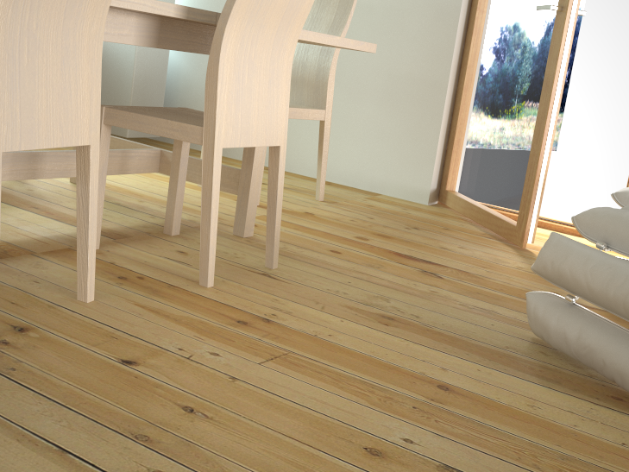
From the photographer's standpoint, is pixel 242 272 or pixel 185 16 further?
pixel 242 272

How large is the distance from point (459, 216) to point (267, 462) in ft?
8.76

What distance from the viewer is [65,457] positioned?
1.23 m

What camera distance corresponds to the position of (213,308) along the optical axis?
1.99 meters

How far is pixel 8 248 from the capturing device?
7.37 ft

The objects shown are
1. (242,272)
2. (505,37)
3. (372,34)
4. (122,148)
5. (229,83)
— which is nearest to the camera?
(229,83)

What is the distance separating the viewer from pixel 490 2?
366cm

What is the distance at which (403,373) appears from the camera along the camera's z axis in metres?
1.75

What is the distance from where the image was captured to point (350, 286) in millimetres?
2359

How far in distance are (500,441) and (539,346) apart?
0.63 metres

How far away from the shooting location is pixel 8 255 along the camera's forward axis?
2.18 metres

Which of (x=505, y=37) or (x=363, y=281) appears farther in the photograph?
(x=505, y=37)

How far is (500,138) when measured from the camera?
3466 mm

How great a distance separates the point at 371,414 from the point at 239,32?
1.09m

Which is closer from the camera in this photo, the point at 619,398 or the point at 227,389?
the point at 227,389

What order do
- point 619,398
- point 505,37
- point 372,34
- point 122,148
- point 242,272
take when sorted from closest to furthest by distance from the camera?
point 619,398 → point 242,272 → point 122,148 → point 505,37 → point 372,34

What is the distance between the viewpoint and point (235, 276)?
7.51 feet

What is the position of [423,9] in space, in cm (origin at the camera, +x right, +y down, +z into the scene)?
(56, -117, 386)

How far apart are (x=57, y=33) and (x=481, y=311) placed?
1401mm

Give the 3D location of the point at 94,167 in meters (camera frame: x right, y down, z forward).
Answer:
(-0.53, -0.16, 1.85)

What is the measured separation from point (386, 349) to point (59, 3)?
1.09 metres

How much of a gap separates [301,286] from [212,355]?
2.04 feet

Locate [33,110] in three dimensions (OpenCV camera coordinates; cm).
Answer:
(-60, -27, 162)
